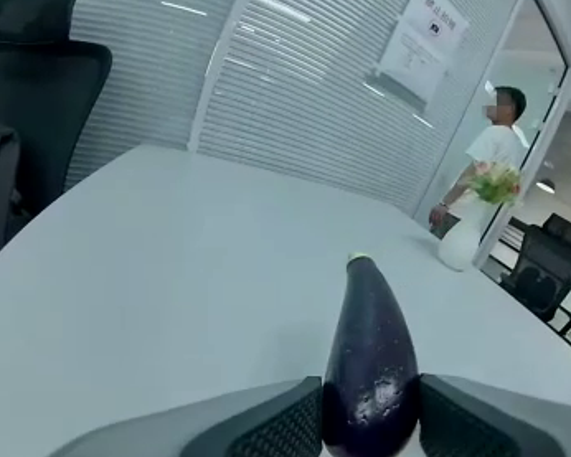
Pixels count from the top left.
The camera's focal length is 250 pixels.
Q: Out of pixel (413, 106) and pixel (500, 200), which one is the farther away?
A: pixel (413, 106)
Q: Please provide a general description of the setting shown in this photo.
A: The photo shows an office-like room with a large white table in the foreground. Behind the table are partition panels with horizontal blinds, and a printed notice is posted on one of them. Dark office chairs are visible at the left and right sides.
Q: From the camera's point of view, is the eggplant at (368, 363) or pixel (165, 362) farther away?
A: pixel (165, 362)
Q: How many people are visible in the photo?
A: One person.
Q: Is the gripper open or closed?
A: The gripper is closed around a dark purple eggplant.
